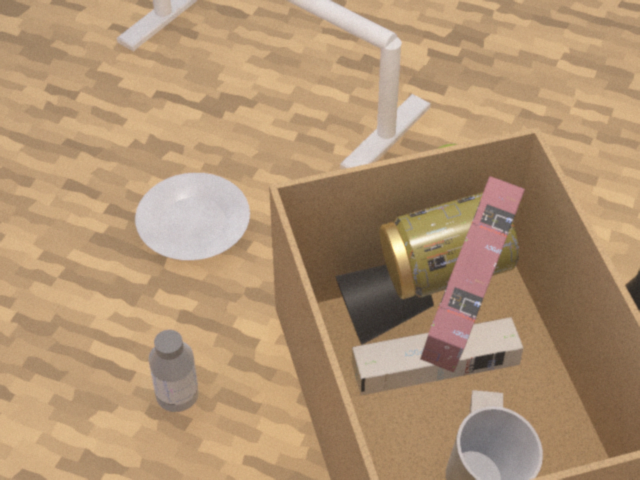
Going straight from the box near column 407, row 367 to pixel column 310, row 116 covers 0.44 m.
The box near column 407, row 367 sits 1.39 m from the camera.
The estimated distance from pixel column 51, row 165 to the plate near column 192, row 216 is 0.21 m.
